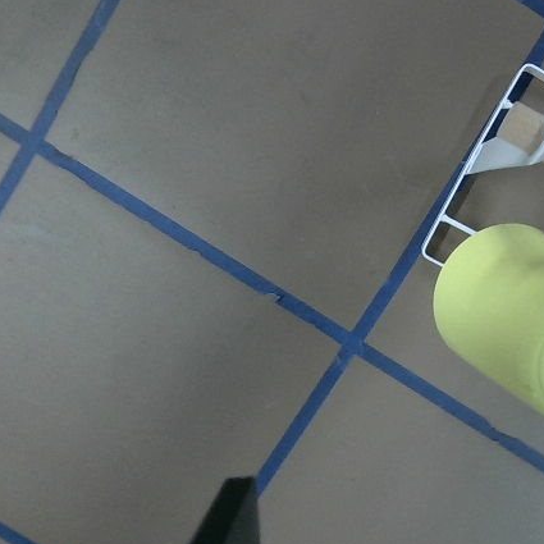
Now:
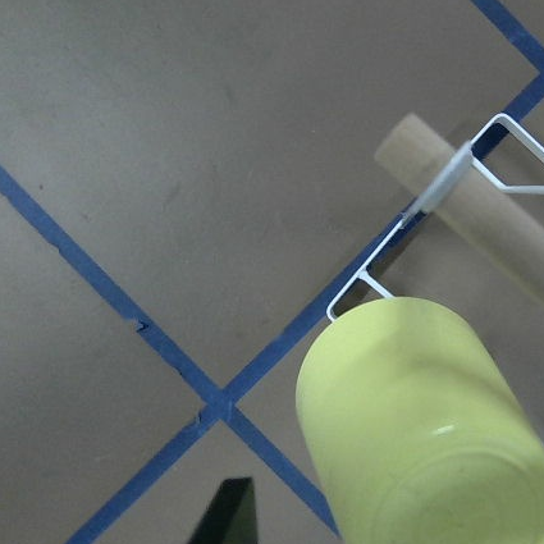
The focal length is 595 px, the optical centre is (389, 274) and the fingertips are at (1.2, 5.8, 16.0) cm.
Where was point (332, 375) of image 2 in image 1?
[469, 289]
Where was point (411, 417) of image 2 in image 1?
out of view
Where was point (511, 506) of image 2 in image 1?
out of view
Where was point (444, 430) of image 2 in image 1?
out of view
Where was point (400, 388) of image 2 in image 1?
[528, 282]
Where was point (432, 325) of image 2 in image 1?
[528, 239]
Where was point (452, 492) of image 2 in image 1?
out of view
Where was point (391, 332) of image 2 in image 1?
[502, 249]
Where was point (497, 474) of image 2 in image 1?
out of view
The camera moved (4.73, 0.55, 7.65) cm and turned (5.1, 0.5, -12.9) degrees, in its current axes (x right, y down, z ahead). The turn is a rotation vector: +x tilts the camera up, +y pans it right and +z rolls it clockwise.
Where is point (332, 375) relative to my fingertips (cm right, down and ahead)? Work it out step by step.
Same point in image 1: (469, 289)
Lens distortion: small
Without the rotation = (469, 289) rotated by (-5.1, -0.5, 12.9) degrees = (453, 359)
Shift in x = 453 - 332 = 121 px
Pixels from centre = 453 - 389 = 64 px
Depth = (focal length * move right - pixels from centre * move ahead) / shift = (595 * 4.73 - 64 * 7.65) / 121 = (2814.35 - 489.6) / 121 = 2324.75 / 121 = 19.2 cm
Right of the camera = (x - centre x) * depth / focal length = (332 - 389) * 19.2 / 595 = -1.8 cm
Down from the camera = (y - centre y) * depth / focal length = (375 - 274) * 19.2 / 595 = 3.3 cm
Offset = (right, down, depth) - fingertips = (-1.8, 3.3, 19.2) - (1.2, 5.8, 16.0) = (-3.0, -2.5, 3.2) cm
Between the fingers? no
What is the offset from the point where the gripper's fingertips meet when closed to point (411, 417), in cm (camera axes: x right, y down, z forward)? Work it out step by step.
Same point in image 1: out of view, so can't triangulate
Estimated depth: about 15.5 cm
Right of the camera = (x - centre x) * depth / focal length = (411 - 389) * 15.5 / 595 = 0.6 cm
Down from the camera = (y - centre y) * depth / focal length = (417 - 274) * 15.5 / 595 = 3.7 cm
Offset = (right, down, depth) - fingertips = (0.6, 3.7, 15.5) - (1.2, 5.8, 16.0) = (-0.6, -2.1, -0.5) cm
Between the fingers? no
